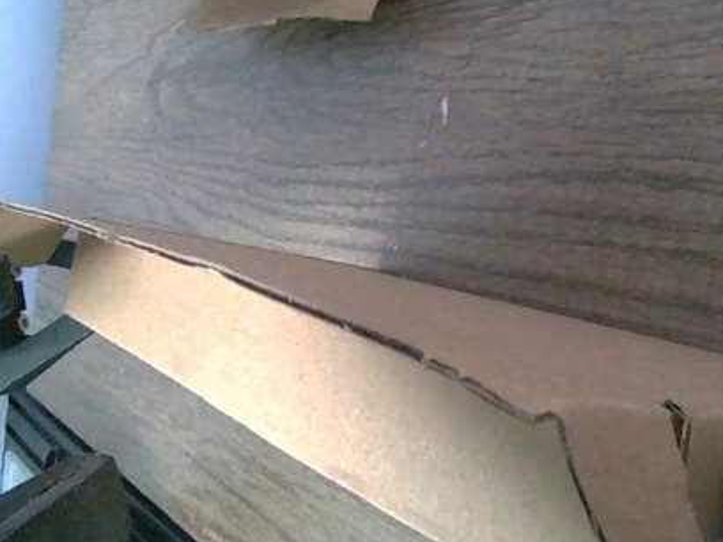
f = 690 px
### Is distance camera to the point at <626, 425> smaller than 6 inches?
Yes.

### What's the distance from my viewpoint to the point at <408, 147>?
Approx. 30 centimeters.

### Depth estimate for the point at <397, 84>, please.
Approx. 31 centimeters.

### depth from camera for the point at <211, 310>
Approx. 16 centimeters.

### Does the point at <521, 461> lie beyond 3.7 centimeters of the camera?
Yes.

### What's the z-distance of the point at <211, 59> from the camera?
Approx. 44 centimeters.

